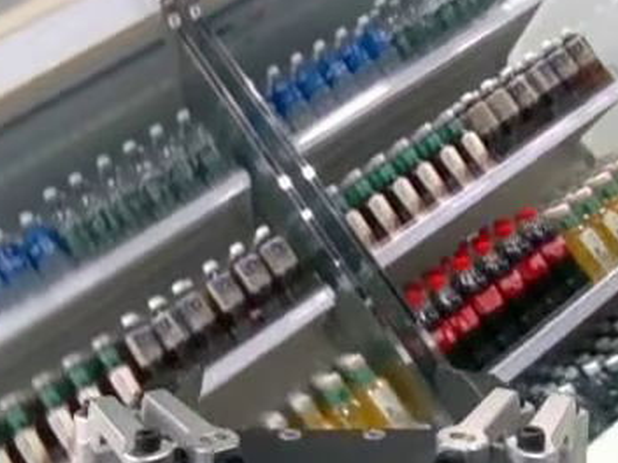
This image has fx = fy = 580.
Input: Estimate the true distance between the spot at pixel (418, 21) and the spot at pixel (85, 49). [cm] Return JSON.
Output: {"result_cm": 84.6}
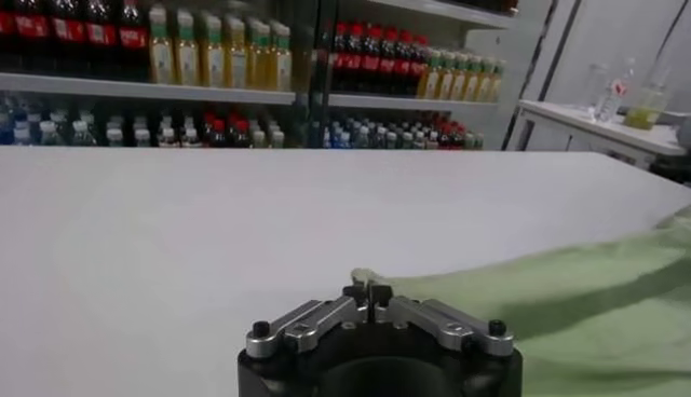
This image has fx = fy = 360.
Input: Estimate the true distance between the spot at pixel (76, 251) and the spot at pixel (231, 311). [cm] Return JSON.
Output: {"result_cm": 14.1}
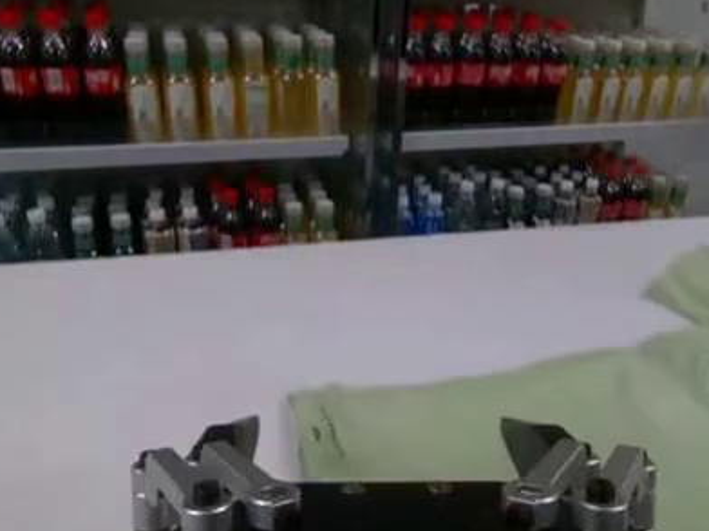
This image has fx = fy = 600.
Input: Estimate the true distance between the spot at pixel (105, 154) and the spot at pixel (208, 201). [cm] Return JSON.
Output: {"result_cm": 25.6}
